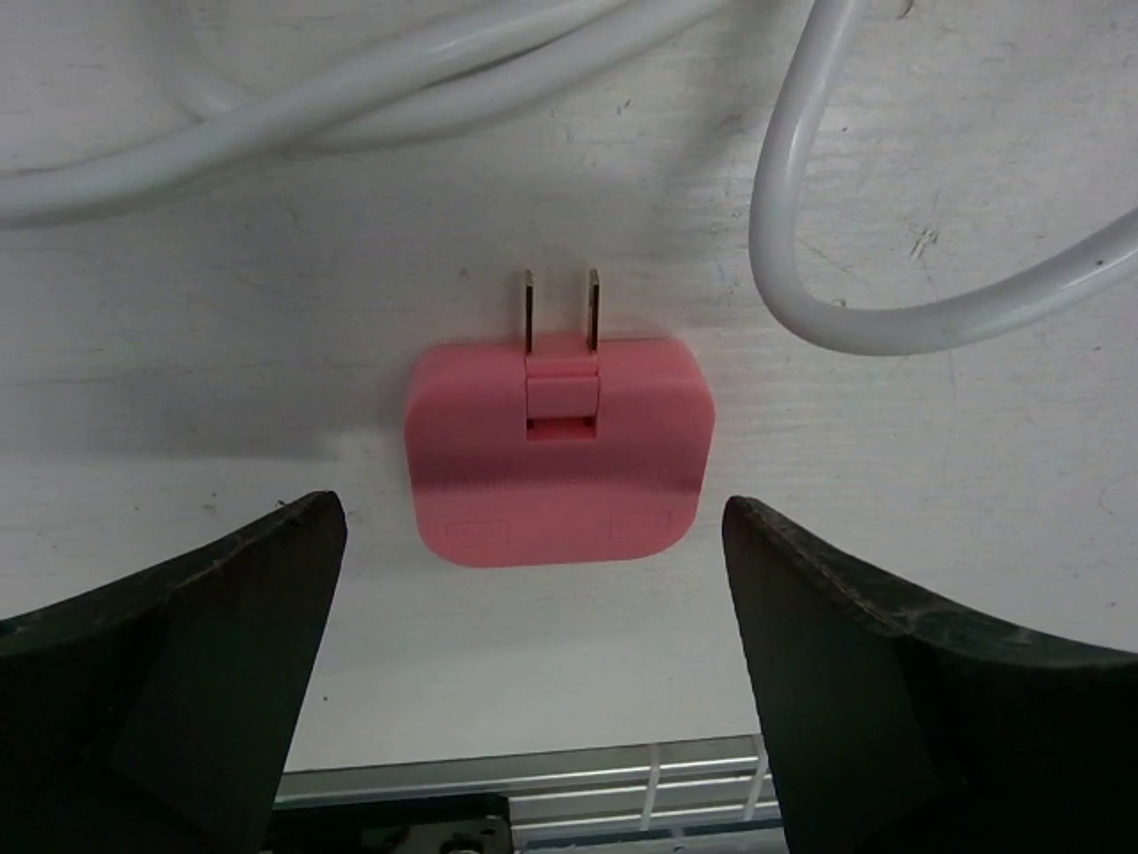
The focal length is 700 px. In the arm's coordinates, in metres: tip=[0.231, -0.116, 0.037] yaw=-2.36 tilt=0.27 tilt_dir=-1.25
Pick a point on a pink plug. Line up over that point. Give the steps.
Pink plug: pixel (559, 449)
Where the gripper would land: (528, 496)
Error right in the image: about 0.007 m
Error up in the image: about 0.013 m
Image right, in the arm's axes = (cos(yaw), sin(yaw)) = (cos(-2.36), sin(-2.36)) = (-0.710, -0.704)
Image up, in the arm's axes = (-sin(yaw), cos(yaw)) = (0.704, -0.710)
Move = error right * image right + error up * image up = 0.007 * (-0.710, -0.704) + 0.013 * (0.704, -0.710) = (0.004, -0.014) m
Target = tip + move = (0.231, -0.116) + (0.004, -0.014) = (0.235, -0.130) m
Length of the move = sqrt(0.004^2 + (-0.014)^2) = 0.015 m
Lined up before the move (within 0.02 m)? 0.015 < 0.02, so yes
